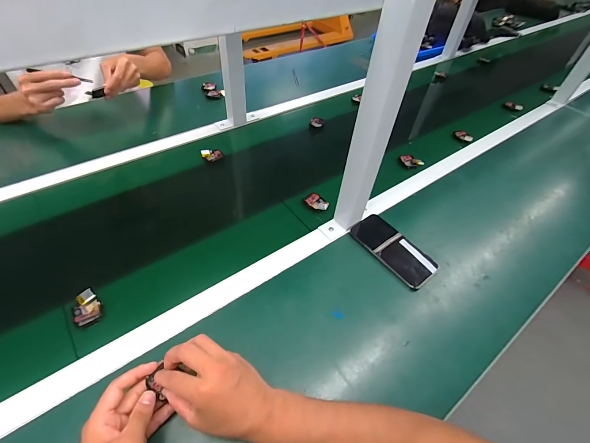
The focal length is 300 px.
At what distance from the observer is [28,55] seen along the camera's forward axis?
19.4 cm

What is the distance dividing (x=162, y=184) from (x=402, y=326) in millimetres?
925

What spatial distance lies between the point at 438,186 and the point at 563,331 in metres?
1.035

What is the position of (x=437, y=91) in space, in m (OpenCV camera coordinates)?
(0.573, -0.521, 1.214)

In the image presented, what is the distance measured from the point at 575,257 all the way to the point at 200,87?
3.198 ft

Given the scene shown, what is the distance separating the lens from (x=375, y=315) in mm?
481

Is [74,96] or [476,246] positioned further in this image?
[74,96]

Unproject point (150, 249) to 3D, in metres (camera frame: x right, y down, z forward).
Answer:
(-0.576, 0.110, 1.214)

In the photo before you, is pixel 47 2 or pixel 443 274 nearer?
pixel 47 2

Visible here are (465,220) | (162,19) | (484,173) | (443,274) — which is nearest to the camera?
(162,19)

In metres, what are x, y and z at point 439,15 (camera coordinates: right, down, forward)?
(0.590, -0.839, 1.226)

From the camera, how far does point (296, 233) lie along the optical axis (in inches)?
23.78

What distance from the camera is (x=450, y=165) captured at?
0.703 meters

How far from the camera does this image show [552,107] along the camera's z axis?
898 millimetres

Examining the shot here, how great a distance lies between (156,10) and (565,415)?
194.3 cm

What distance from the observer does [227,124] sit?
78.8 cm

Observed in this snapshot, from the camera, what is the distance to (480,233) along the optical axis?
59.4 centimetres

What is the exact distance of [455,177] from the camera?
690 millimetres

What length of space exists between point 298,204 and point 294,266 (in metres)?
0.151

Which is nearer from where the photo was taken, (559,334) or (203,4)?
(203,4)

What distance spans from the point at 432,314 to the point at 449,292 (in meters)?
0.056

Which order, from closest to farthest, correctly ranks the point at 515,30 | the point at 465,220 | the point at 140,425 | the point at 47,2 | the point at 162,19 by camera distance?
the point at 47,2 → the point at 162,19 → the point at 140,425 → the point at 465,220 → the point at 515,30

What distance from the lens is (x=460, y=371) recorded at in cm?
44.2
